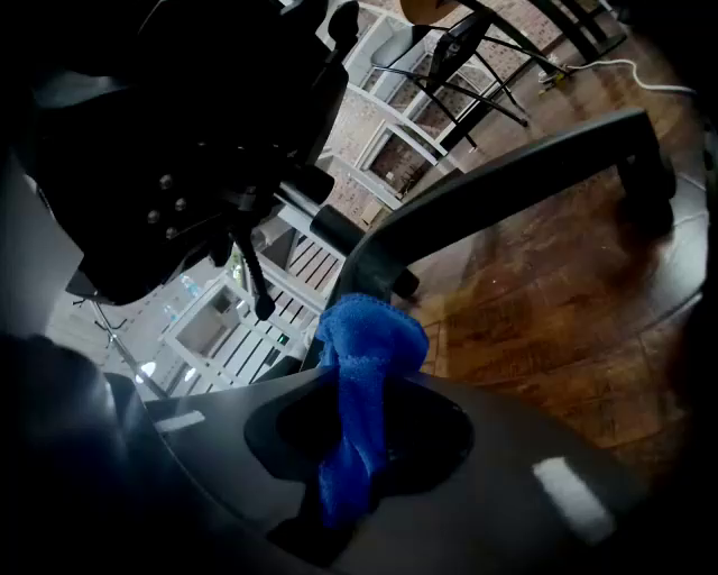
The cloth seen at x=360, y=393 sits 8.6 cm from the camera.
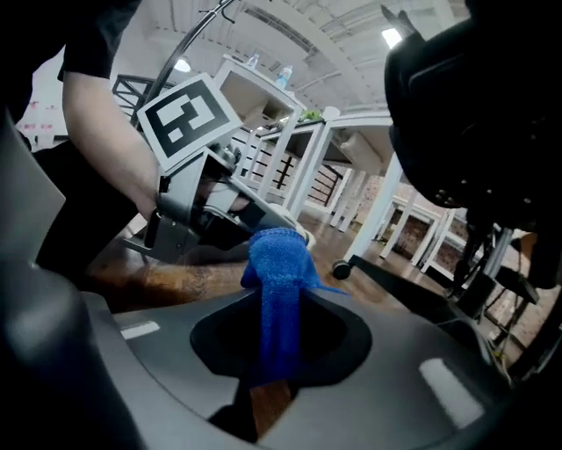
The cloth seen at x=277, y=280 sits 8.6 cm from the camera.
